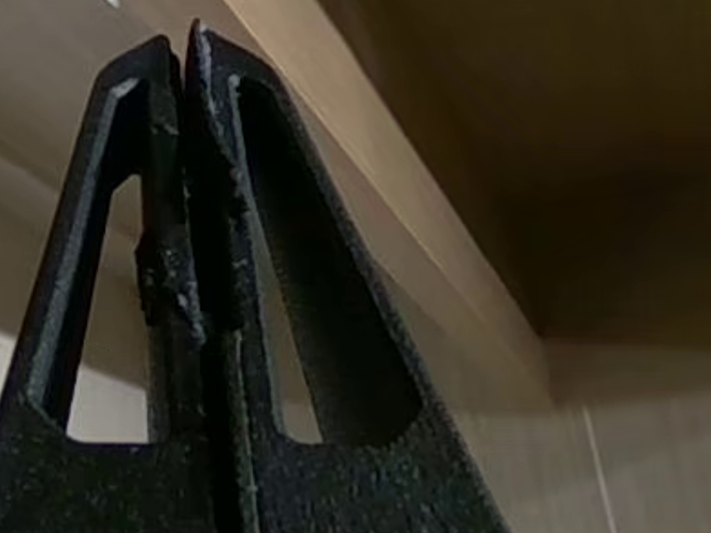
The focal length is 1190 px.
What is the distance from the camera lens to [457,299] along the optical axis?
554mm

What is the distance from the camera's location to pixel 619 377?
830 millimetres

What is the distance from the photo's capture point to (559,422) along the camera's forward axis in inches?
33.13

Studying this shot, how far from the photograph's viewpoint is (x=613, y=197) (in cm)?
85.6

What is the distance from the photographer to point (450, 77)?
66.2cm

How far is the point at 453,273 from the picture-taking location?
53.9 cm

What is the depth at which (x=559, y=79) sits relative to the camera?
683 millimetres

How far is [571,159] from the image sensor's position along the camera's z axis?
795mm

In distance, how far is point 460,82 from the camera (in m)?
0.670
